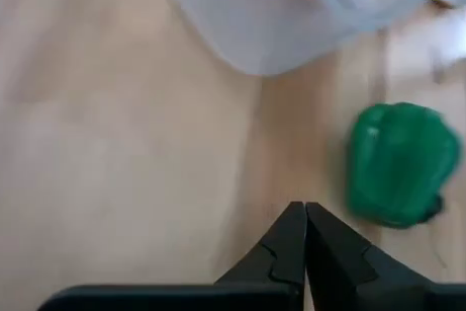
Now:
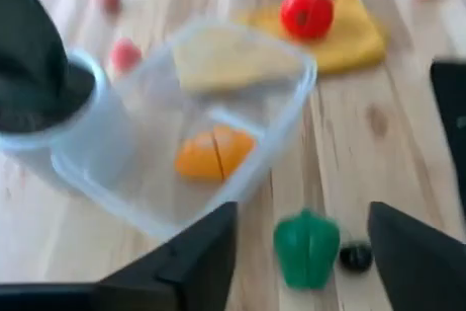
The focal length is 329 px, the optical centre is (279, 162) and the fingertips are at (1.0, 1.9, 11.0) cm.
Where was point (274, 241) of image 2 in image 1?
[349, 133]
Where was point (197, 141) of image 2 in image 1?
out of view
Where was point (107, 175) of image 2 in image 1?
out of view
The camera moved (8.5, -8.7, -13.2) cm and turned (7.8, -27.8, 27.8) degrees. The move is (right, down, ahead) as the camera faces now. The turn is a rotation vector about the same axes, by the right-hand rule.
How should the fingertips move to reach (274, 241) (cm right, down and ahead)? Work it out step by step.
Match in image 1: (349, 133)
Lens distortion: small
With the camera's turn undone = (349, 133) rotated by (-7.8, 27.8, -27.8) degrees = (525, 94)
Parallax in x = 525 - 274 = 251 px
Pixels from centre = 525 - 279 = 246 px
Depth = (focal length * move right - pixels from centre * move ahead) / parallax = (329 * 8.5 - 246 * (-13.2)) / 251 = (2796.5 - (-3247.2)) / 251 = 6043.7 / 251 = 24.1 cm
Right of the camera = (x - centre x) * depth / focal length = (274 - 279) * 24.1 / 329 = -0.4 cm
Down from the camera = (y - centre y) * depth / focal length = (241 - 162) * 24.1 / 329 = 5.8 cm
Offset = (right, down, depth) - fingertips = (-0.4, 5.8, 24.1) - (1.0, 1.9, 11.0) = (-1.4, 3.9, 13.1) cm
Would closing now pinch that exact spot? no
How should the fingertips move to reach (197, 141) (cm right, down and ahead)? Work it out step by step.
Match in image 1: out of view, so can't triangulate
Depth ~ 27.7 cm
Right of the camera = (x - centre x) * depth / focal length = (197 - 279) * 27.7 / 329 = -6.9 cm
Down from the camera = (y - centre y) * depth / focal length = (141 - 162) * 27.7 / 329 = -1.8 cm
Offset = (right, down, depth) - fingertips = (-6.9, -1.8, 27.7) - (1.0, 1.9, 11.0) = (-7.9, -3.7, 16.7) cm
Would closing now pinch that exact spot? no
